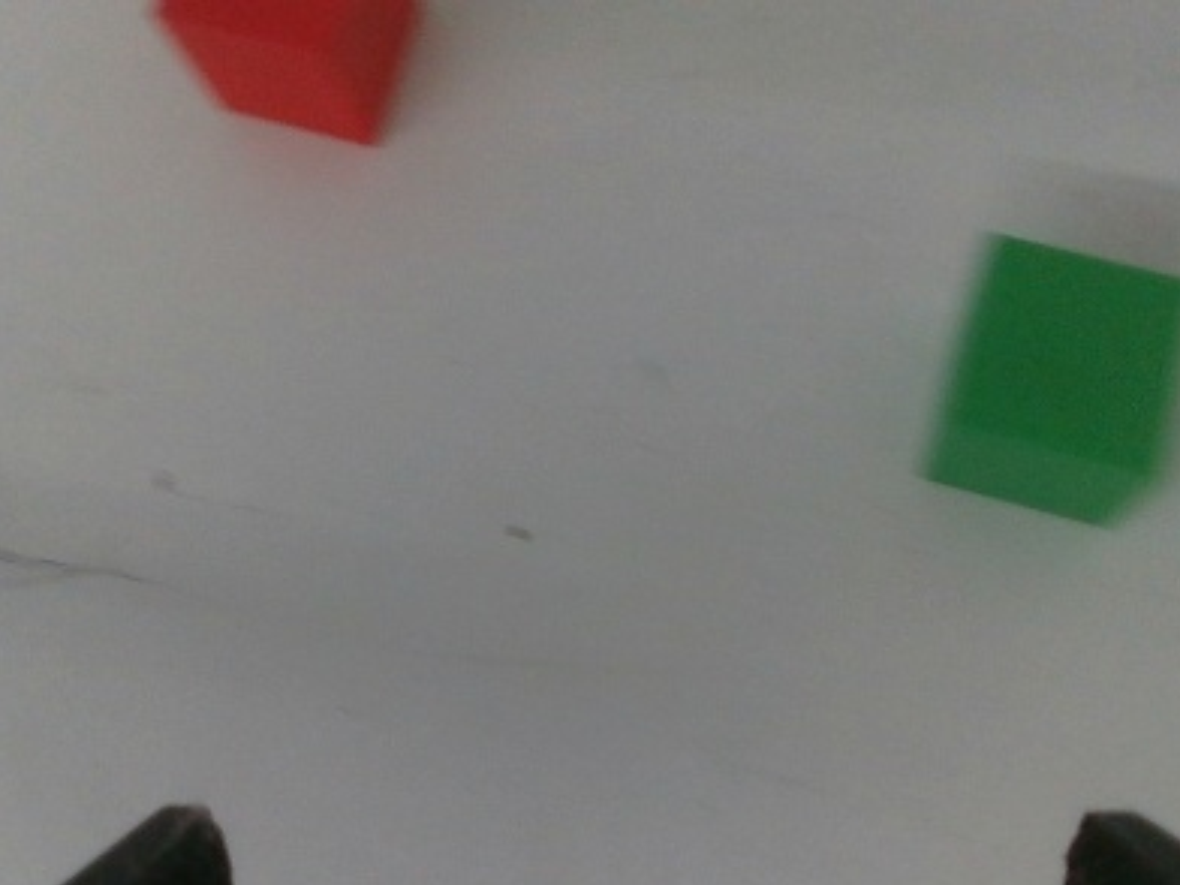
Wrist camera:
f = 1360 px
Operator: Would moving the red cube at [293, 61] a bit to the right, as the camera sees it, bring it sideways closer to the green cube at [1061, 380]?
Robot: yes
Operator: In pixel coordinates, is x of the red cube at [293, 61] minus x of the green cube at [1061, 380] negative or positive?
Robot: negative
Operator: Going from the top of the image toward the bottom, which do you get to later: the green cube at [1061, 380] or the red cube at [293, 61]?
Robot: the green cube
